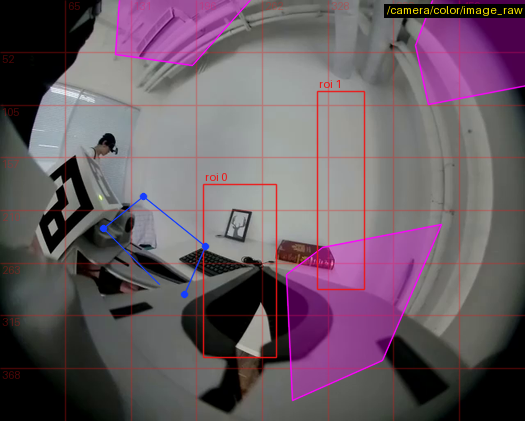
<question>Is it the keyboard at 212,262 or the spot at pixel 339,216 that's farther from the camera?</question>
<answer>the spot at pixel 339,216</answer>
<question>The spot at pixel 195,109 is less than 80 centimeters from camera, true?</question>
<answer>no</answer>
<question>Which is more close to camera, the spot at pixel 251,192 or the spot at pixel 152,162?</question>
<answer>the spot at pixel 251,192</answer>
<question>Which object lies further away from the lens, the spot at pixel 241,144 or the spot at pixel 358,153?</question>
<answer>the spot at pixel 241,144</answer>
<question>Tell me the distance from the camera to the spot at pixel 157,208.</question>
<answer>~130.9 centimeters</answer>
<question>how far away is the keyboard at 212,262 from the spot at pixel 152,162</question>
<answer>~188.5 centimeters</answer>
